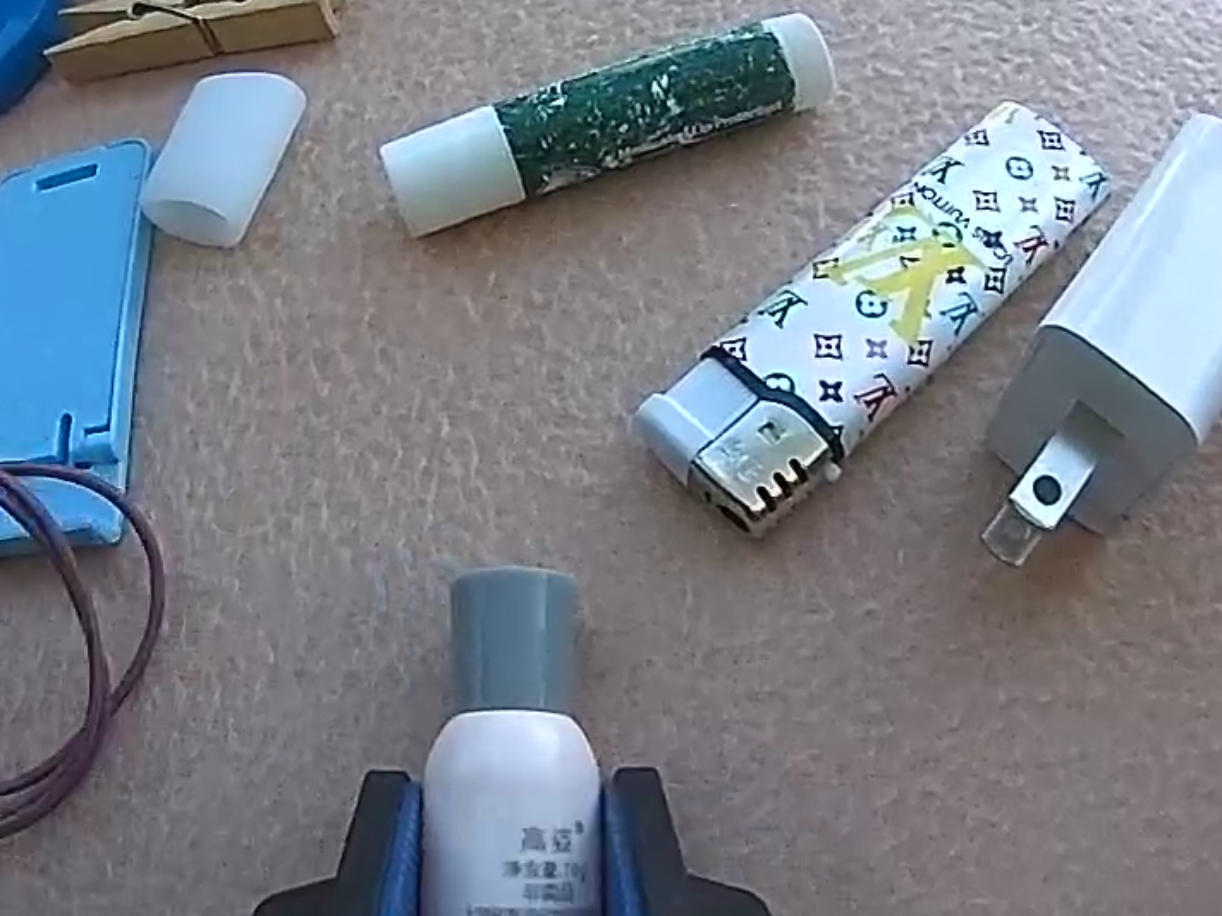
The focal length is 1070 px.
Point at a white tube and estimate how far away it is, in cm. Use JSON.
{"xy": [229, 140], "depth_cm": 16.2}
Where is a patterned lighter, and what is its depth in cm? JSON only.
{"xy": [782, 396], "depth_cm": 13.2}
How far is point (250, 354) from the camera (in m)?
0.161
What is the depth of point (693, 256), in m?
0.153
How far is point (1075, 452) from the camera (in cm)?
11.0
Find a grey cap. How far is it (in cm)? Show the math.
Location: (516, 621)
Endpoints: (513, 567), (513, 708)
Size in pixels = 708 − 567 = 141 px
Physical size ≈ 1.6 cm
Depth = focal length × physical size ÷ size in pixels = 1070 × 1.6 ÷ 141 = 12.1 cm
